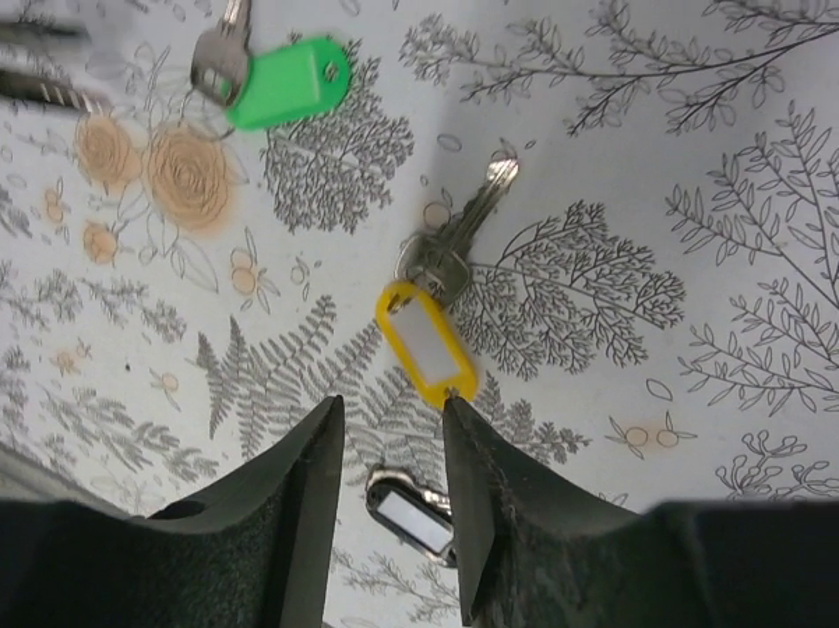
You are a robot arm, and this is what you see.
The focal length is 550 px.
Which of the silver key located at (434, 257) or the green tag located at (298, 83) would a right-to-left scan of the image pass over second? the green tag
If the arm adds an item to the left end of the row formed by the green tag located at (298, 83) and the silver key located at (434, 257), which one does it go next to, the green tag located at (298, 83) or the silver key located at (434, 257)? the green tag
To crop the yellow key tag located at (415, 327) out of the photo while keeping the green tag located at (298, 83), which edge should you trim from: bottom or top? bottom
